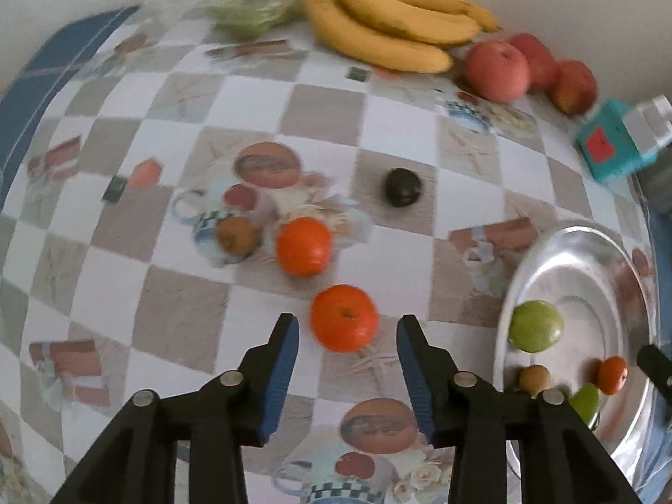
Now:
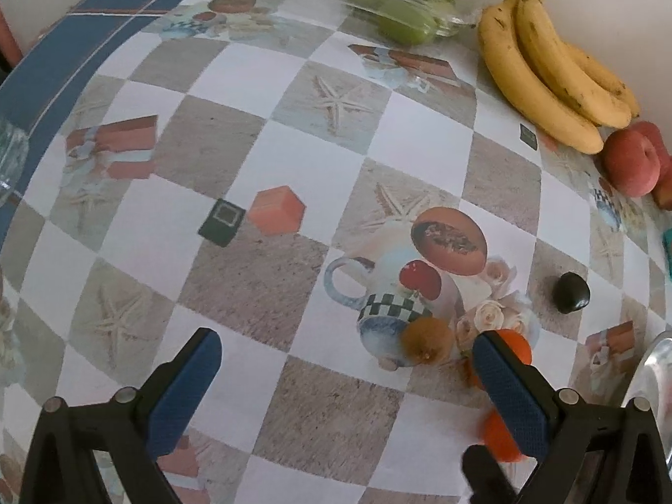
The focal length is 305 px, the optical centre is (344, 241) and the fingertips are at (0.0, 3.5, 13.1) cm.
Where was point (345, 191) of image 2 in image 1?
[187, 150]
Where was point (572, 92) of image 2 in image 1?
[389, 22]
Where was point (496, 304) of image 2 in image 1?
[314, 207]
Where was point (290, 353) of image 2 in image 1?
[150, 263]
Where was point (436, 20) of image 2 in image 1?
[260, 11]
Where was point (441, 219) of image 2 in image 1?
[257, 152]
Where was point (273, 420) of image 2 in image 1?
[142, 315]
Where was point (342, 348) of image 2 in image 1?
[184, 255]
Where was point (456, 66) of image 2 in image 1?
[295, 40]
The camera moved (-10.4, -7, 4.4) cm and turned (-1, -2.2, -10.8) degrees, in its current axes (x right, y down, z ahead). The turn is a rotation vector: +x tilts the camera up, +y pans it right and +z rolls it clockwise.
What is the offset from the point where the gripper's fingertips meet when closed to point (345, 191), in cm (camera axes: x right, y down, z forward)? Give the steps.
Match in image 1: (187, 150)
Lens distortion: too large to triangulate
Depth ~ 17.6 cm
Right of the camera = (x - centre x) * depth / focal length = (345 - 344) * 17.6 / 305 = 0.1 cm
Down from the camera = (y - centre y) * depth / focal length = (191 - 241) * 17.6 / 305 = -2.9 cm
From the fingertips = (right, down, depth) - fingertips = (0.1, -2.9, 17.6) - (0.0, 3.5, 13.1) = (0.1, -6.4, 4.5) cm
Is that point where the fingertips would close? no
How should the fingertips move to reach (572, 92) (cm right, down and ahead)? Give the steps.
Match in image 1: (389, 22)
Lens distortion: too large to triangulate
Depth ~ 18.2 cm
Right of the camera ~ 19.5 cm
Down from the camera ~ -12.7 cm
From the fingertips = (right, down, depth) - fingertips = (19.5, -12.7, 18.2) - (0.0, 3.5, 13.1) = (19.5, -16.2, 5.1) cm
Is that point where the fingertips would close? no
